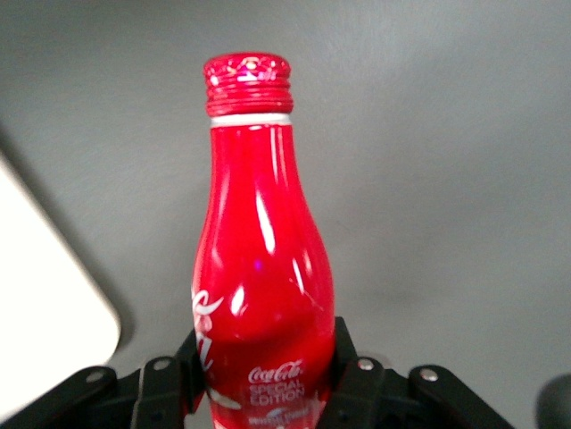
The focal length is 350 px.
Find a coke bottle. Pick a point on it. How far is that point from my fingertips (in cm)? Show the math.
Where the fingertips would meet: at (267, 333), depth ≈ 15.5 cm
Coke bottle: at (262, 283), depth ≈ 10.8 cm
Forward = object depth - fingertip depth = 10.8 - 15.5 = -4.7 cm
Right of the fingertips ≈ 0.1 cm
Down from the fingertips ≈ -3.2 cm
Distance = √(forward² + right² + down²) = √((-4.7)² + 0.1² + (-3.2)²) = 5.7 cm
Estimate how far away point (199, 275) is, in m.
0.12
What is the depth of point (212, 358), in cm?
11.5
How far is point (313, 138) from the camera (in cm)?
26.7
